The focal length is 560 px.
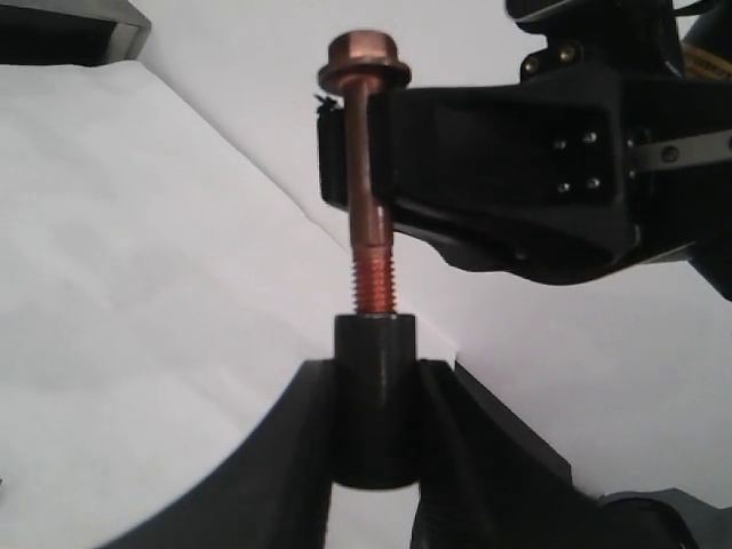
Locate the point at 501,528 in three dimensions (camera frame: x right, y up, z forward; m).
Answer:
(0.014, -0.030, 0.061)

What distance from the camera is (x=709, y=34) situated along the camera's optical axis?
145mm

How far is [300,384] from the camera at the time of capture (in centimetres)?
10.2

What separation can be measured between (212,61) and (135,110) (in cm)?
13.4

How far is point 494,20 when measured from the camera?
2.048 feet

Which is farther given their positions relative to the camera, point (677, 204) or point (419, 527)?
point (419, 527)

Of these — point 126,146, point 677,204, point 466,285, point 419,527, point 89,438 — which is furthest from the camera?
point 466,285

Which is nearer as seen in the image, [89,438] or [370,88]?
[370,88]

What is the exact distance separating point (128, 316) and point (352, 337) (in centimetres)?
39.4

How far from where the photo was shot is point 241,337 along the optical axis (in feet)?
1.694

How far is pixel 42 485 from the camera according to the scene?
1.067ft

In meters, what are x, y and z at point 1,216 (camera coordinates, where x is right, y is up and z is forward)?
(-0.286, 0.026, 0.446)

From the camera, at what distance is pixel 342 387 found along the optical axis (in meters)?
0.108

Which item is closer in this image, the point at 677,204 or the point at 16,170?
the point at 677,204

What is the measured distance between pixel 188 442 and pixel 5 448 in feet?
0.373

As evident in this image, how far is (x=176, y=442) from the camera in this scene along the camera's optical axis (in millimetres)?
399

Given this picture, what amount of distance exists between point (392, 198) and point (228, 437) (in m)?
0.363

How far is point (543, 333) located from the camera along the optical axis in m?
0.706

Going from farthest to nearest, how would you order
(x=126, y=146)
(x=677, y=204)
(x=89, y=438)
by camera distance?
(x=126, y=146), (x=89, y=438), (x=677, y=204)

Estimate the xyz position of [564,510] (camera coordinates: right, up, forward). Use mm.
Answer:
(23, -30, 65)

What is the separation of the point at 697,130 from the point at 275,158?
0.666 meters

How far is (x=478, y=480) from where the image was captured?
0.238 feet

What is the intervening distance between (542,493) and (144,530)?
46 mm
